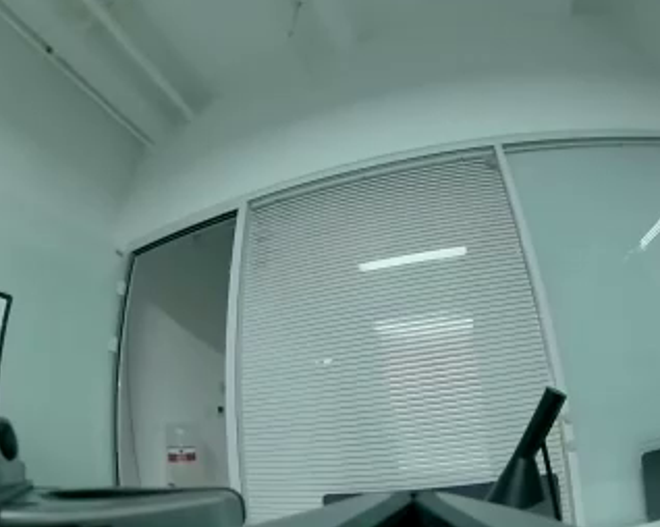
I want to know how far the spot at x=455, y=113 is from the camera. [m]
1.45
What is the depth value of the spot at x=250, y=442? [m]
1.14
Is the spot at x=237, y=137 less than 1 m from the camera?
No.
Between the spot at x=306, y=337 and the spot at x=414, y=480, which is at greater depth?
spot at x=306, y=337
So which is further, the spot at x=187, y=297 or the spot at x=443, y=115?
spot at x=187, y=297
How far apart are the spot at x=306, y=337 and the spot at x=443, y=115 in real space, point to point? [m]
1.22
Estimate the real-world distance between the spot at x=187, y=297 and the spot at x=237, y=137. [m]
1.08
